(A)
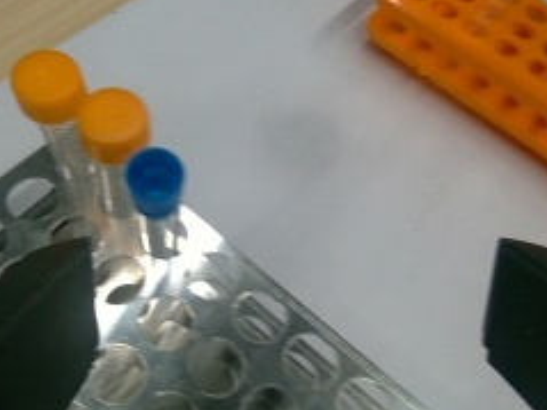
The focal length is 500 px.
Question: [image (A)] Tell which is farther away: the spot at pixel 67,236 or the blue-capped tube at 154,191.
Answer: The spot at pixel 67,236, it's more distant.

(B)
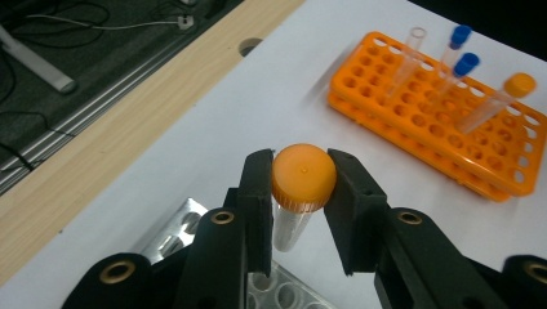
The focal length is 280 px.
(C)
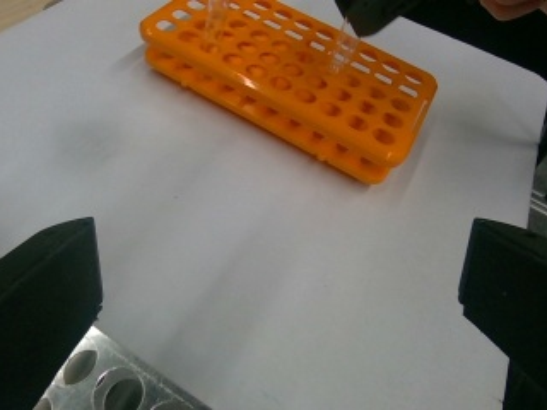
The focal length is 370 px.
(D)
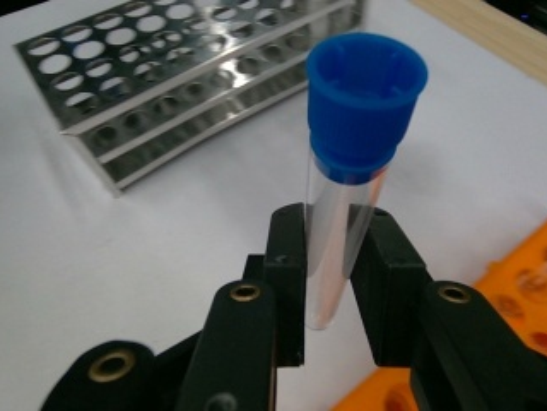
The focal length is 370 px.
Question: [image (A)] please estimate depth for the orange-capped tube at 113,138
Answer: 14cm.

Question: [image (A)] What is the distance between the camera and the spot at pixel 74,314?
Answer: The spot at pixel 74,314 sits about 8cm away.

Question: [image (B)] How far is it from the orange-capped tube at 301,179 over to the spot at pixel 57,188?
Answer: 35cm or so.

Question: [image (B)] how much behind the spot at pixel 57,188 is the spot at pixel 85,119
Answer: Looks like 78cm.

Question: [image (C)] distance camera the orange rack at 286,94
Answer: About 29cm.

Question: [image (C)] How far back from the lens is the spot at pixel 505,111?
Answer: About 42cm from the camera.

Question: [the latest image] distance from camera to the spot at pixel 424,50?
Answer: Approximately 35cm.

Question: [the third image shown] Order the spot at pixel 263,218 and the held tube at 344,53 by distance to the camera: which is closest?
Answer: The spot at pixel 263,218 is the nearer one.

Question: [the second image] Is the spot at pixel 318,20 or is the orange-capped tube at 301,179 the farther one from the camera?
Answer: Looks like the spot at pixel 318,20.

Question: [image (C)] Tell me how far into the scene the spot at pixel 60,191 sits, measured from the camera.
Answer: Roughly 26cm.

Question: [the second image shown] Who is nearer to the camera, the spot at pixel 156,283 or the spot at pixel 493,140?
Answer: That would be the spot at pixel 156,283.

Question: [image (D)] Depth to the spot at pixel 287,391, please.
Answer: Looks like 21cm.

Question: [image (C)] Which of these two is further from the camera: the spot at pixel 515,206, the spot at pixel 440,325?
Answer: My answer is the spot at pixel 515,206.

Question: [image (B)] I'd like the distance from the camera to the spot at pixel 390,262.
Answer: 7cm from the camera.

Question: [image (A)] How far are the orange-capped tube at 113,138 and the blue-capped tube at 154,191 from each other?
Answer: The distance is about 2cm.

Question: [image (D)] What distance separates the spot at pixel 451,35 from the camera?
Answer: I'd say 36cm.

